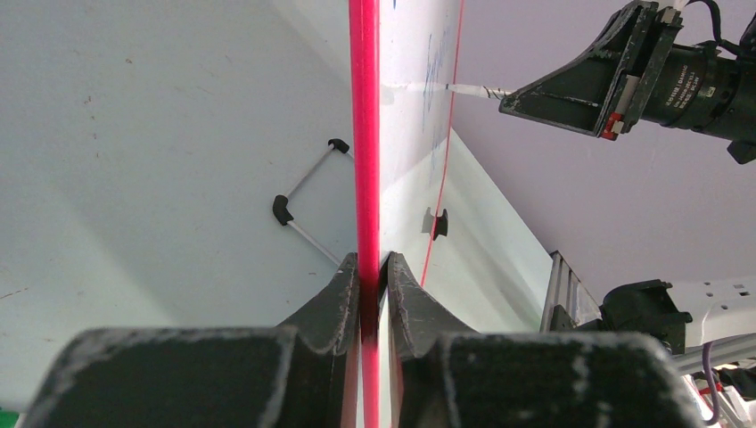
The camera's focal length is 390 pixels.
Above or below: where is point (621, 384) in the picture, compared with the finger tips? below
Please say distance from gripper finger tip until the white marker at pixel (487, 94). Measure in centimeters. 25.3 centimeters
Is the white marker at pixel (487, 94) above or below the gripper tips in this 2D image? above
